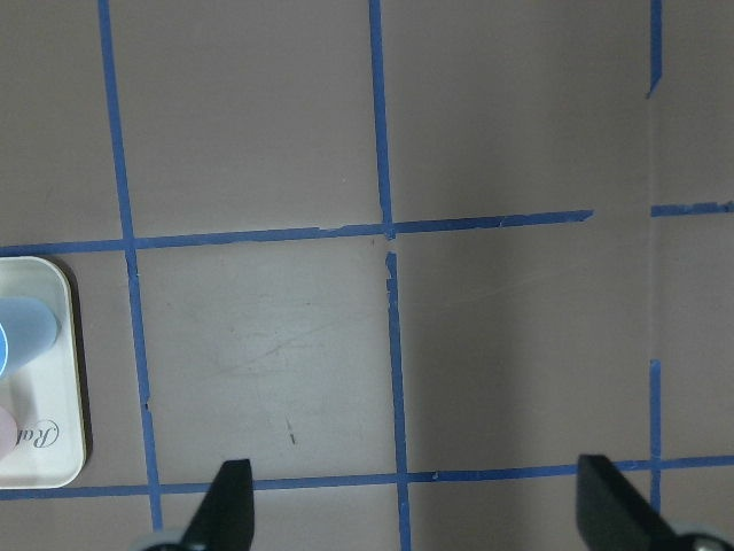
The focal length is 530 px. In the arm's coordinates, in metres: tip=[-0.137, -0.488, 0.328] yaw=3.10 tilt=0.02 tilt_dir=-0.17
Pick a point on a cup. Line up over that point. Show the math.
Cup: at (29, 327)
Where the gripper would land: (392, 301)
Gap right in the picture: about -0.323 m
Gap up in the picture: about -0.015 m
Picture right, in the arm's axes = (cos(yaw), sin(yaw)) = (cos(3.10), sin(3.10)) = (-0.999, 0.042)
Picture up, in the arm's axes = (-sin(yaw), cos(yaw)) = (-0.042, -0.999)
Move = gap right * picture right + gap up * picture up = -0.323 * (-0.999, 0.042) + (-0.015) * (-0.042, -0.999) = (0.323, 0.001) m
Goal = tip + move = (-0.137, -0.488) + (0.323, 0.001) = (0.186, -0.487) m
Length of the move = sqrt(0.323^2 + 0.001^2) = 0.323 m
Lined up before the move (within 0.02 m)? 0.323 >= 0.02, so no
